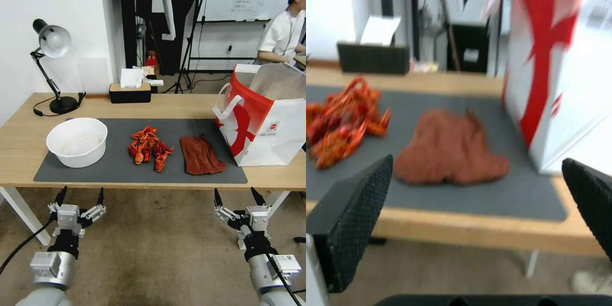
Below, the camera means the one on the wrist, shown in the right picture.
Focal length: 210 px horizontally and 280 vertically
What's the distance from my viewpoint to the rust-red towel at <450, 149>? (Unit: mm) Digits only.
306
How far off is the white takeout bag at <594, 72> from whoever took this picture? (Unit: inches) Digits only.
11
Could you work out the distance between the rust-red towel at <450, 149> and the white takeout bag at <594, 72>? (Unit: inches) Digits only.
8
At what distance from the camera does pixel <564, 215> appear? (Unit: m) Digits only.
0.25
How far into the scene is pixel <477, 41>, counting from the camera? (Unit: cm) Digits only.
273
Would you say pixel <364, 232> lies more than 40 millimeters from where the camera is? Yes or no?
Yes.
